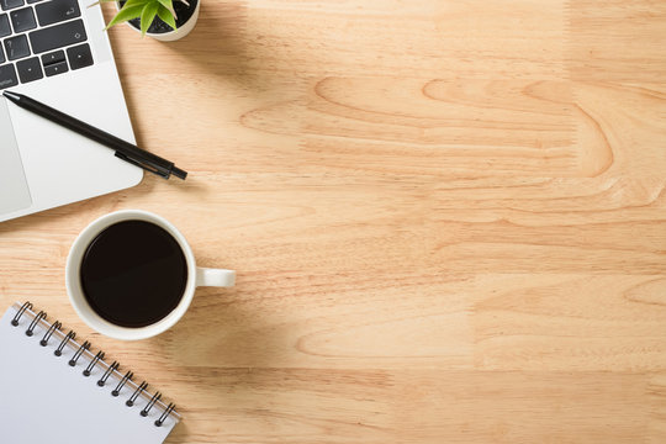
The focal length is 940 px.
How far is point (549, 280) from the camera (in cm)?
69.7
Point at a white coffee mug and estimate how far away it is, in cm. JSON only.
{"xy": [162, 323], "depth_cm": 65.0}
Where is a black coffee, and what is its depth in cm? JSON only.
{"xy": [133, 274], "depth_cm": 66.5}
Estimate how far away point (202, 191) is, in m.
0.690
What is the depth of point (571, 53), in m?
0.694
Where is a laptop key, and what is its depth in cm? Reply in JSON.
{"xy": [57, 36], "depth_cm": 66.5}
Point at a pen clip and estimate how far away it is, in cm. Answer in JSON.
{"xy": [142, 165], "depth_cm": 67.9}
